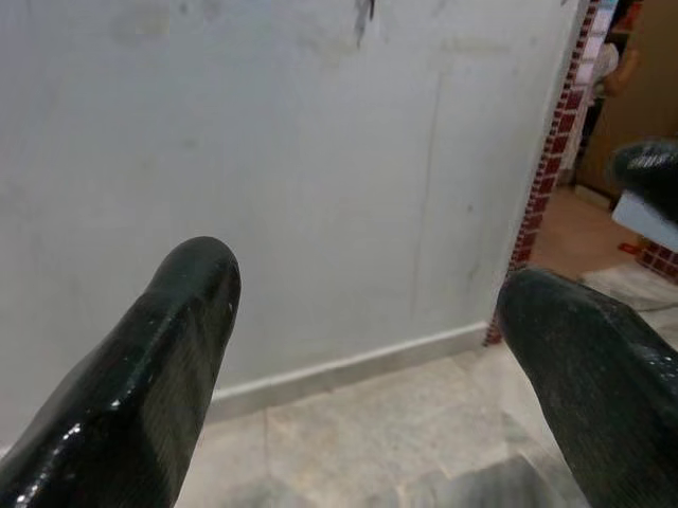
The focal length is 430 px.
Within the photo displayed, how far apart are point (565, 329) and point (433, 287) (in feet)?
3.447

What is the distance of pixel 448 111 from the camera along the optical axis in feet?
2.877

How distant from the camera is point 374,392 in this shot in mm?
1125

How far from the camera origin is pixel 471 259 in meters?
1.113

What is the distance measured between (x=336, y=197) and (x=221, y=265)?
2.576ft

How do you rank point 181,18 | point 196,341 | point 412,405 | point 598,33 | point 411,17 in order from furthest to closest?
point 412,405, point 598,33, point 411,17, point 181,18, point 196,341

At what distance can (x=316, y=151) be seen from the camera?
2.655 feet

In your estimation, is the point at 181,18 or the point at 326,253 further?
the point at 326,253

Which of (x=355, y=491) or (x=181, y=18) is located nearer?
(x=181, y=18)

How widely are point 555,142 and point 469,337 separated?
0.580 meters

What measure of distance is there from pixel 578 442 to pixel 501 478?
3.416 ft

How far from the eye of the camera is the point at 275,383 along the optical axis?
1.035 m

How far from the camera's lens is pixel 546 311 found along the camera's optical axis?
0.086 m

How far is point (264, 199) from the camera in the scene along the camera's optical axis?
0.813 metres

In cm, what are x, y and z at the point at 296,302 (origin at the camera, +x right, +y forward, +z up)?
(-10.1, 94.8, -11.0)

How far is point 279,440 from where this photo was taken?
988 mm

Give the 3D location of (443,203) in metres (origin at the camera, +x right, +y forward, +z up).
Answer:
(0.233, 0.981, 0.113)

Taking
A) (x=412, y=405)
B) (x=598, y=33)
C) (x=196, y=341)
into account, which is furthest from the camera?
(x=412, y=405)

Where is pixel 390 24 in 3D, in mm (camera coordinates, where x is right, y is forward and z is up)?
(86, 753, 405)

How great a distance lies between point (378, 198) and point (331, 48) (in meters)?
0.311

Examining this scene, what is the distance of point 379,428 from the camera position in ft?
3.391

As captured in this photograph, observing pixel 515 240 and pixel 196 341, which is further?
pixel 515 240

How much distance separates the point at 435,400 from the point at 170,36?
99.2 cm
